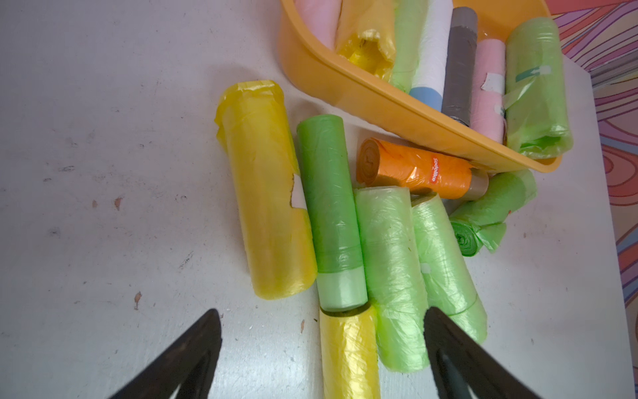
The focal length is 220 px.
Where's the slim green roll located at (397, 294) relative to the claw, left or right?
Right
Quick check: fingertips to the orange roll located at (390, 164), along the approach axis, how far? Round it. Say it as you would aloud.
Five inches
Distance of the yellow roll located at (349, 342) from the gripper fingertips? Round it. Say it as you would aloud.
Three inches
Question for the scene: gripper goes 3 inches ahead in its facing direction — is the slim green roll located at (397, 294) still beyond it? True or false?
False
